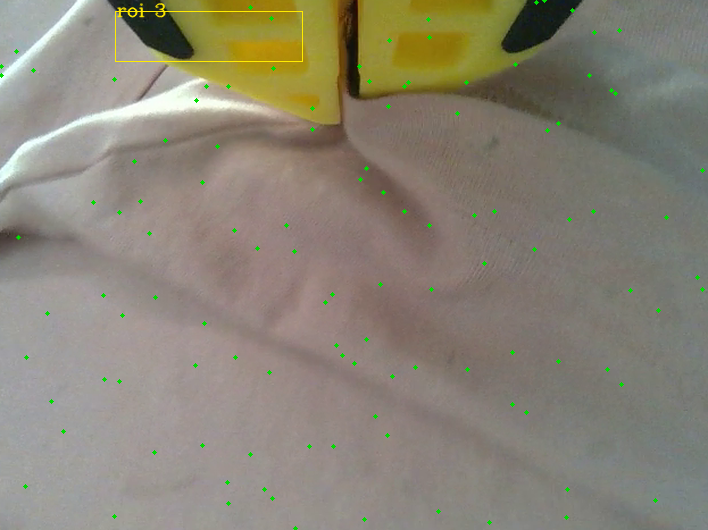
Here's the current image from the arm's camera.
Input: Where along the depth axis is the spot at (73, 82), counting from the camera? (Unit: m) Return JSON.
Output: {"result_m": 0.139}
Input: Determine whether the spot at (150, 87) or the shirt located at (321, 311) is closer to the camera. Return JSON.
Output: {"result": "shirt located at (321, 311)"}
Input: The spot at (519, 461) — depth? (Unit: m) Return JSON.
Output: {"result_m": 0.089}
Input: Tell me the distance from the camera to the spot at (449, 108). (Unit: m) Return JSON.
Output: {"result_m": 0.089}
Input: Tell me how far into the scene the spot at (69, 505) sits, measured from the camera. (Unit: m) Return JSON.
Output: {"result_m": 0.121}
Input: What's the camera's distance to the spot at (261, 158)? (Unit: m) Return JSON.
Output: {"result_m": 0.113}
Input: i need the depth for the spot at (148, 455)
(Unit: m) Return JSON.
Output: {"result_m": 0.116}
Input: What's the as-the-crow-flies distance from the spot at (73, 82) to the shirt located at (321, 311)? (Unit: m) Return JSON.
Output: {"result_m": 0.110}
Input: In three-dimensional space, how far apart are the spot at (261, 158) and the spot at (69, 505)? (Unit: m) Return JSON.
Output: {"result_m": 0.108}
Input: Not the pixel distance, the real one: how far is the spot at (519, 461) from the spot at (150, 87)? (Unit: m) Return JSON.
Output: {"result_m": 0.137}
